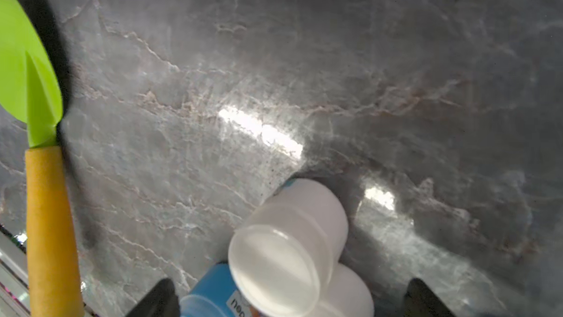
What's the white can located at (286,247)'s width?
about 3.1 cm

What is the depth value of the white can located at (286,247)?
about 9.7 cm

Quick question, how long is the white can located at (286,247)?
about 4.5 cm

